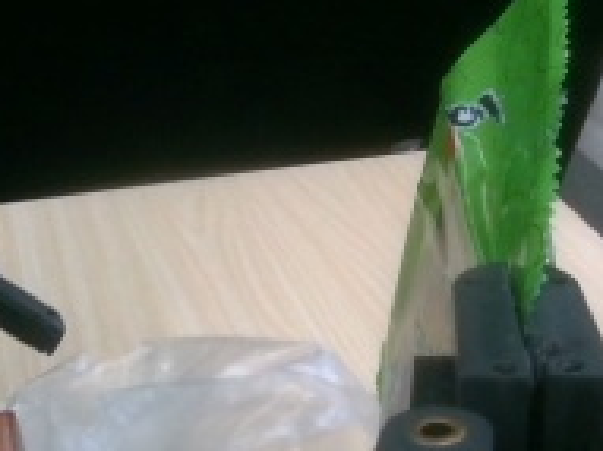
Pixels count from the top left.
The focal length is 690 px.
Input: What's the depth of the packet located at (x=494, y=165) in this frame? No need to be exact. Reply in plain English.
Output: The range from the camera to the packet located at (x=494, y=165) is 12 centimetres.
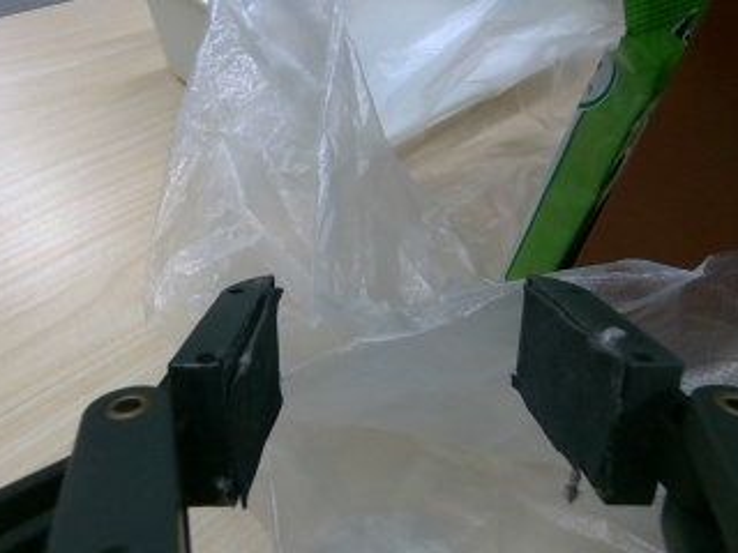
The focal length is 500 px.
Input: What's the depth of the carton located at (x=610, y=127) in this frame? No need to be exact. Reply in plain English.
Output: The range from the camera to the carton located at (x=610, y=127) is 14 centimetres.
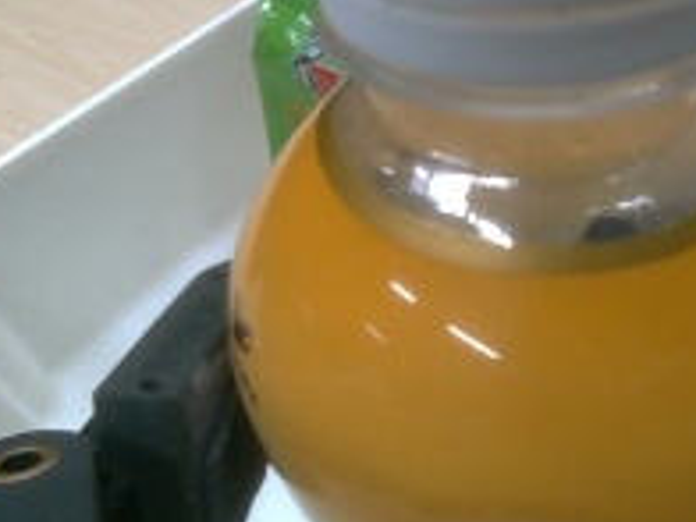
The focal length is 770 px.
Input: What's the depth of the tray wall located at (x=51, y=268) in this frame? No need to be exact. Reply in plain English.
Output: The range from the camera to the tray wall located at (x=51, y=268) is 27 centimetres.
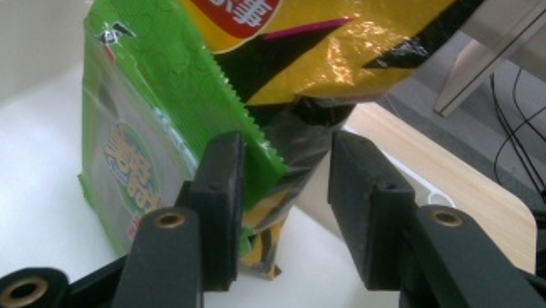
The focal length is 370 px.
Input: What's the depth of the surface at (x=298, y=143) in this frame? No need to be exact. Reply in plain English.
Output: The range from the camera to the surface at (x=298, y=143) is 15 centimetres.
